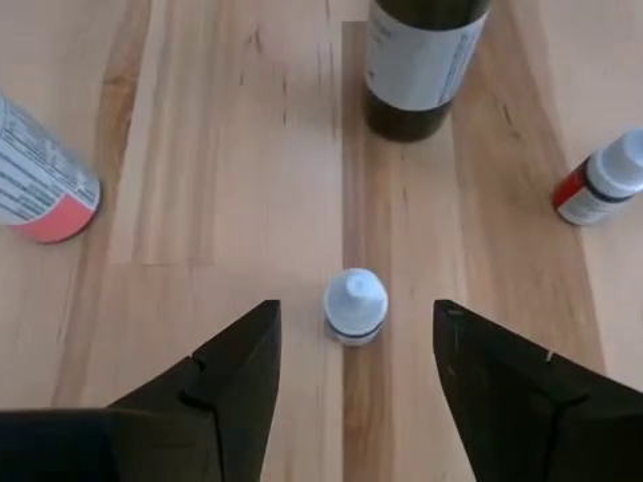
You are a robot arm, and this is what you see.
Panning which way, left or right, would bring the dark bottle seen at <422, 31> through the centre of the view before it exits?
right
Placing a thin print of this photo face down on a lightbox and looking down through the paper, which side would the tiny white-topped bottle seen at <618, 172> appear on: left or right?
left
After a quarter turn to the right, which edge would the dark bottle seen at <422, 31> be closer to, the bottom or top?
bottom
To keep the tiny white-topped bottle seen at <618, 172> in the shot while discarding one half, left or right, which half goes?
left
